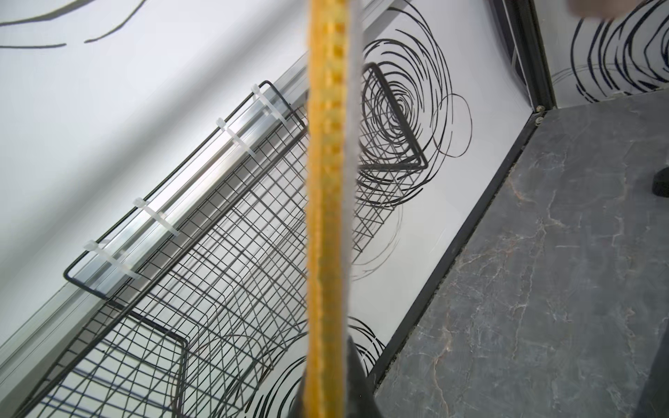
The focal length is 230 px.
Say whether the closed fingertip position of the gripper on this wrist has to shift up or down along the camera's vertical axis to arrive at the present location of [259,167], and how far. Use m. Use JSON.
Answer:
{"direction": "up", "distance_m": 0.100}

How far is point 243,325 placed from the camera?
31.7 centimetres

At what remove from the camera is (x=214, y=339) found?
0.315 meters

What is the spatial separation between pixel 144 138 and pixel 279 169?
14.1 cm

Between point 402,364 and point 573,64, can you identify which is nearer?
point 402,364

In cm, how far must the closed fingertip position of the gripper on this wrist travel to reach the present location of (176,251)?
22.5

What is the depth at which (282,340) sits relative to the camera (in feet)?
1.167

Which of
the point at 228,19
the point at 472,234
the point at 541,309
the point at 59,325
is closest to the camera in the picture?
the point at 59,325

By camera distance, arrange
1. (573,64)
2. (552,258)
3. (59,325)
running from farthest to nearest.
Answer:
(573,64) → (552,258) → (59,325)

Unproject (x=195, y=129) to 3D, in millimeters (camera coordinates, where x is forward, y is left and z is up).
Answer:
(260, 152, 86)

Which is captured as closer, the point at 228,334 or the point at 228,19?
the point at 228,19

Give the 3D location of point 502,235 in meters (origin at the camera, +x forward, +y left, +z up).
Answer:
(0.401, -0.293, -0.039)

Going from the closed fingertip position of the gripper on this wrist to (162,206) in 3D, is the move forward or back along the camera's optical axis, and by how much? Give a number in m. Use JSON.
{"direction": "forward", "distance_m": 0.135}

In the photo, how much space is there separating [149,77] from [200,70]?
48 millimetres

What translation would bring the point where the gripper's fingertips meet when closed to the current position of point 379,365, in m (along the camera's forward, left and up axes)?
(0.327, -0.085, -0.209)

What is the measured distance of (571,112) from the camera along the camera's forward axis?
46.0 cm

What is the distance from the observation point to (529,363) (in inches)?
11.21

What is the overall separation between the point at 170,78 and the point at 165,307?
0.742 feet

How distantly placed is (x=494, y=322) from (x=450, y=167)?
0.912 ft

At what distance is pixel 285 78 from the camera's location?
275 millimetres

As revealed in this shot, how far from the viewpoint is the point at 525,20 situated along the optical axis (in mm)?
452

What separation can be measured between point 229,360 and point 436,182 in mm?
458

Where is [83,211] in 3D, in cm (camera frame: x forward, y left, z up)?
(22.8, 24.2, 0.0)

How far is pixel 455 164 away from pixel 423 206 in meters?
0.116

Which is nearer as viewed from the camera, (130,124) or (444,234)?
(130,124)

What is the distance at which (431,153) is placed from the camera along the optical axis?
1.520 ft

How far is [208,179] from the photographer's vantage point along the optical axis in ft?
0.812
